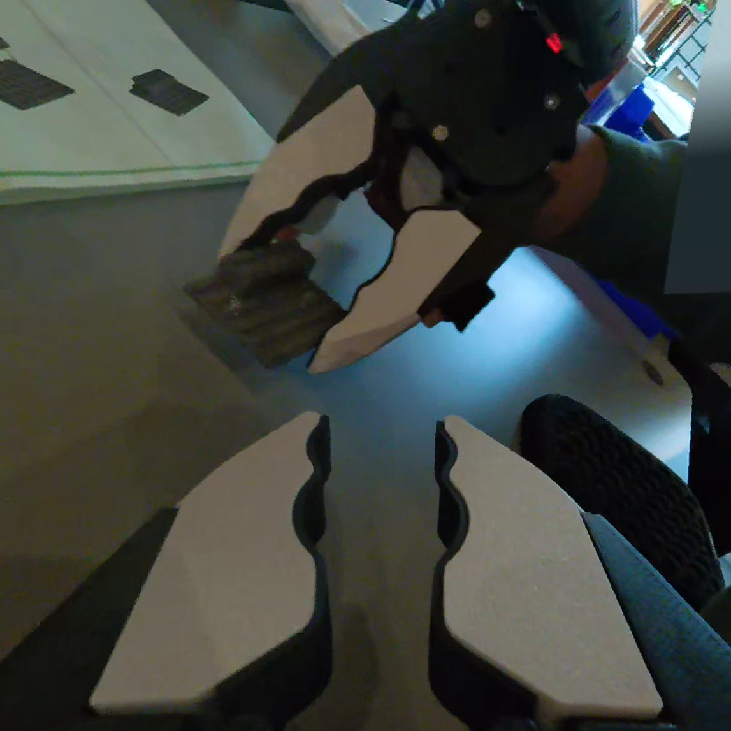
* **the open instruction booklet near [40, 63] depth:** 29 centimetres
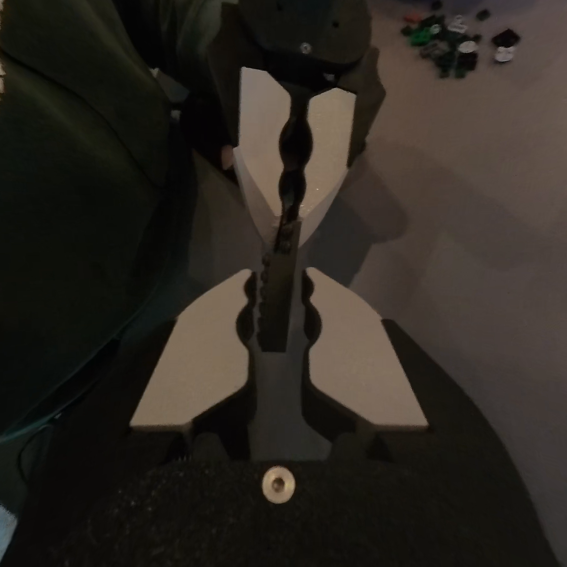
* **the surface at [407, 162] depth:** 25 centimetres
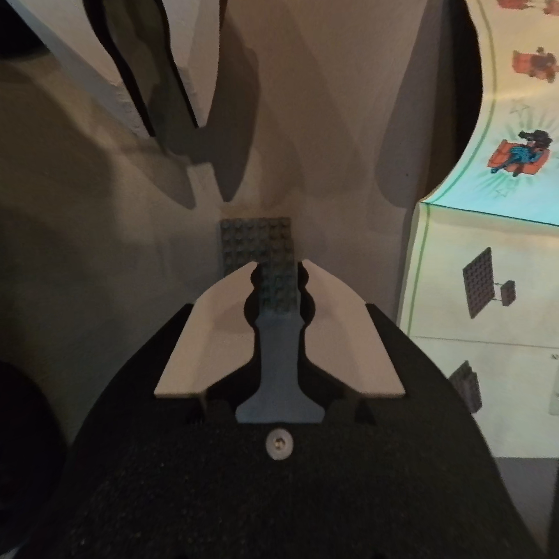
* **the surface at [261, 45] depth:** 16 centimetres
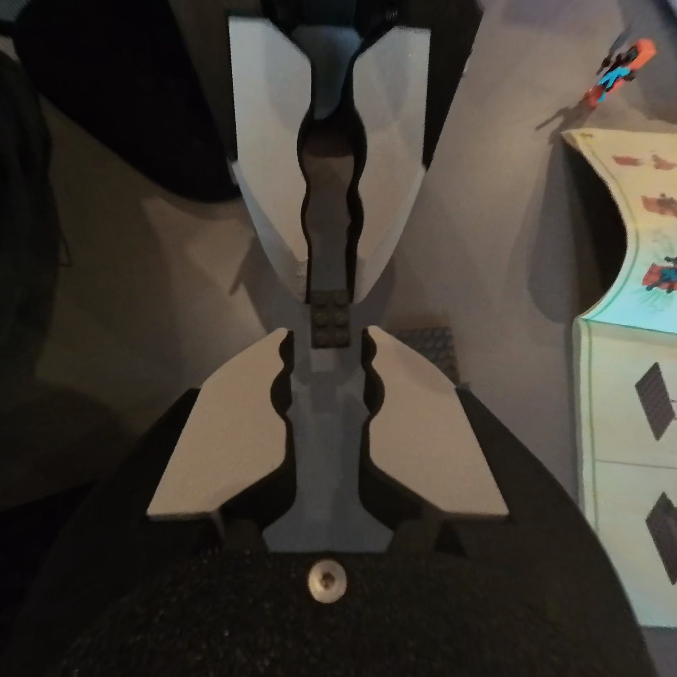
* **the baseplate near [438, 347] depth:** 23 centimetres
